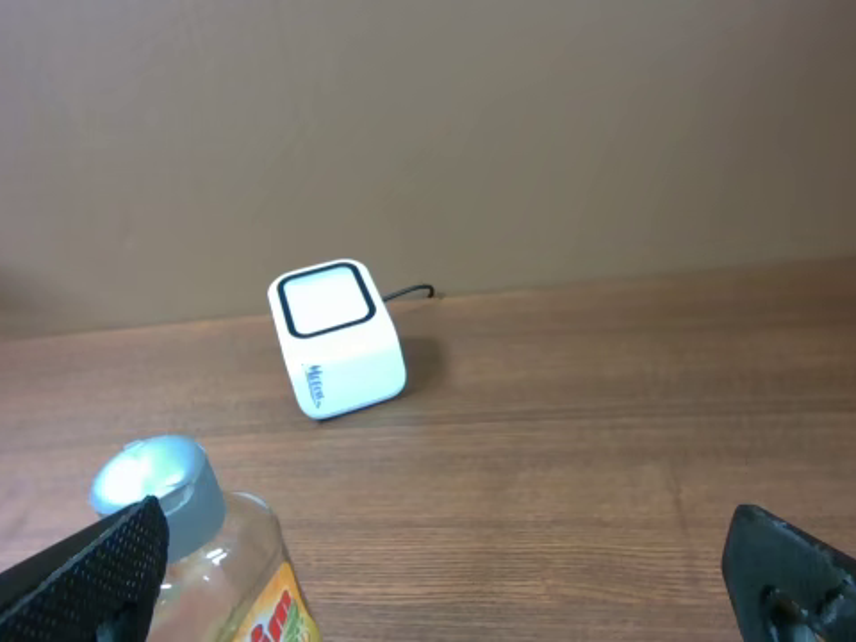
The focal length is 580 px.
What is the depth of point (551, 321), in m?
0.55
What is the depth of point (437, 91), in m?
0.54
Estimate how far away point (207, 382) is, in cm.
54.7
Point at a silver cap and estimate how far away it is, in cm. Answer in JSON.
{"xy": [159, 466], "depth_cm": 16.0}
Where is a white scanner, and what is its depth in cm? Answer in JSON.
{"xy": [337, 337], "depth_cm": 45.3}
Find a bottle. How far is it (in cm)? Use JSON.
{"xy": [230, 598], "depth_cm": 16.9}
